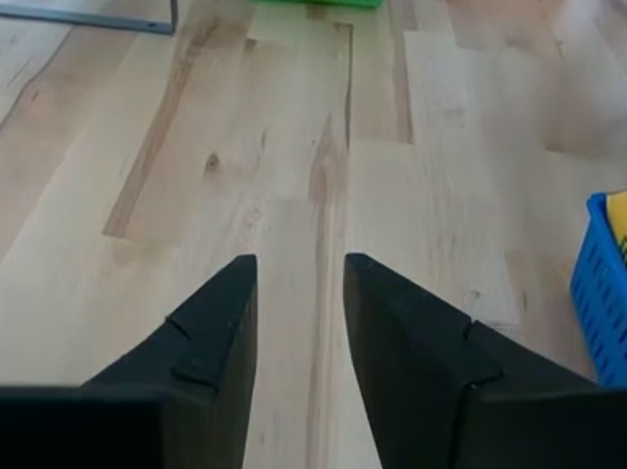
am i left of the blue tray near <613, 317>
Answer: Yep.
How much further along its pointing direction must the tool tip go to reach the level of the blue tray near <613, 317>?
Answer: 9.2 cm.
